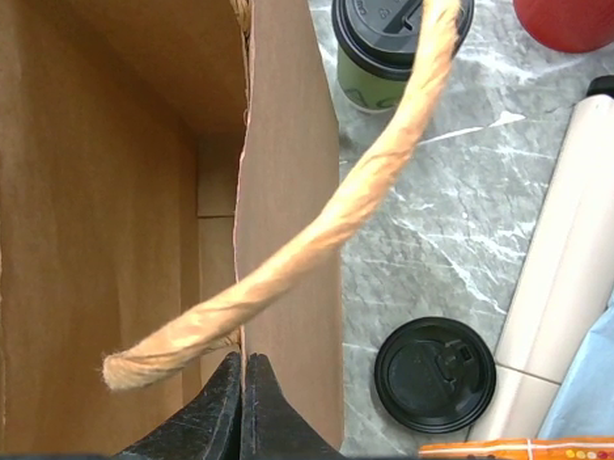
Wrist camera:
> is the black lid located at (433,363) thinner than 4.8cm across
No
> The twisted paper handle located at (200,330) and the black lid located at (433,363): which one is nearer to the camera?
twisted paper handle
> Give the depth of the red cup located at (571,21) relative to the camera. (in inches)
15.7
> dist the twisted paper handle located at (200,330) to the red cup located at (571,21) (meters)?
0.447
